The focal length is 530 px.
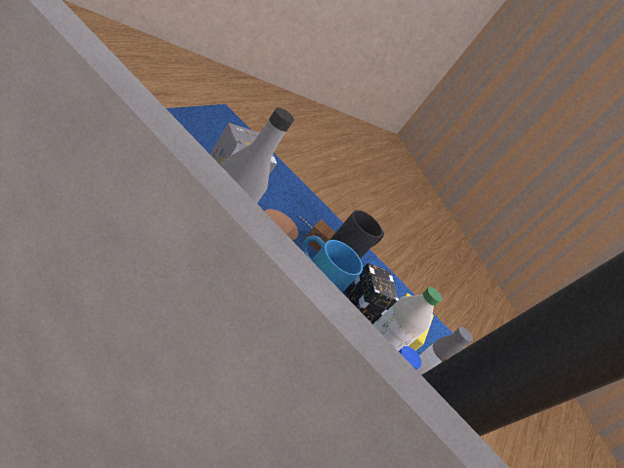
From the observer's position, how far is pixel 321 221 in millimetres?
1104

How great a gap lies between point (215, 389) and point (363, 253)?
0.882 meters

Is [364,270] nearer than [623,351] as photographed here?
No

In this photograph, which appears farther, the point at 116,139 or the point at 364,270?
the point at 364,270

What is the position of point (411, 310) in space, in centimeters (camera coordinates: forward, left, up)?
(88.0, -16.7, -12.8)

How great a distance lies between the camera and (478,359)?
1.095 ft

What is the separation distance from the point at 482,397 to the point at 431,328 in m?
0.827

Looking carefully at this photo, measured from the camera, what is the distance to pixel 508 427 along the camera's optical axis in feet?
7.998

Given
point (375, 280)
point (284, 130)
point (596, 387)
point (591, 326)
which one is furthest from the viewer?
point (375, 280)

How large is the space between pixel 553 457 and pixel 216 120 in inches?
88.78

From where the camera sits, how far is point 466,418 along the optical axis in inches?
13.67

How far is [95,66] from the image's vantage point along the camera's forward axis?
23.8cm

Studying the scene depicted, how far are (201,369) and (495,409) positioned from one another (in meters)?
0.190

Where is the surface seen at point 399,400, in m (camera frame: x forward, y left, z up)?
(0.200, -0.033, -0.063)

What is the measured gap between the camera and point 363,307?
99.0cm

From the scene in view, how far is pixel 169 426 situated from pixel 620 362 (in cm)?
23.2

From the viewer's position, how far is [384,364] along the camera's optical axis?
0.679 ft

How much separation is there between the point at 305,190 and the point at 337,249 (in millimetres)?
269

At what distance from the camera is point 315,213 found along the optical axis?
1.200 metres

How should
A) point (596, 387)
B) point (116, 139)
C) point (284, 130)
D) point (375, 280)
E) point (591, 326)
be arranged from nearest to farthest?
point (116, 139)
point (591, 326)
point (596, 387)
point (284, 130)
point (375, 280)

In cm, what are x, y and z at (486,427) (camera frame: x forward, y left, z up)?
(34.7, -11.5, -12.7)

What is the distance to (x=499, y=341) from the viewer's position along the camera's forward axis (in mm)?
321
